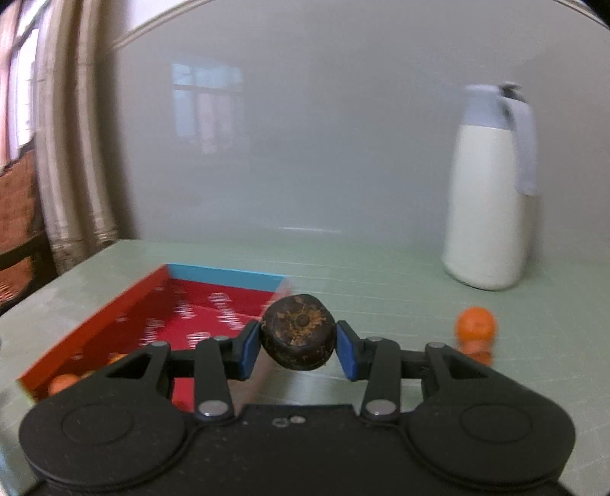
Prompt: Kindly provide the distance between the dark fruit at (298, 338) and the red box at (126, 317). Report lengths in centimeters.
Response: 22.8 cm

Prompt: Kindly provide the distance between point (362, 195) and the desk at (381, 290). Report lengths in centimeters.
Response: 16.9 cm

Prompt: Kindly provide the distance between point (138, 87) and point (528, 366). Report lengths in centimeters.
Response: 81.8 cm

